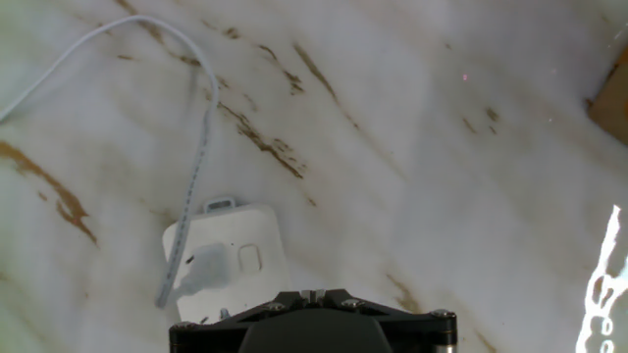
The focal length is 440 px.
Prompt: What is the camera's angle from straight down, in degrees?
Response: 6

